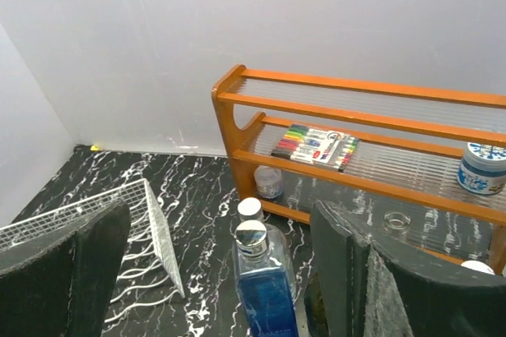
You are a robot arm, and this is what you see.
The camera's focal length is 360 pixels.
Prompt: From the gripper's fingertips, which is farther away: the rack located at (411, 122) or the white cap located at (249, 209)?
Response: The rack.

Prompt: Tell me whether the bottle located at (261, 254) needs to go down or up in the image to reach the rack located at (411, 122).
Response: Up.

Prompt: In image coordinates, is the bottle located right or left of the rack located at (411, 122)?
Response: Left.

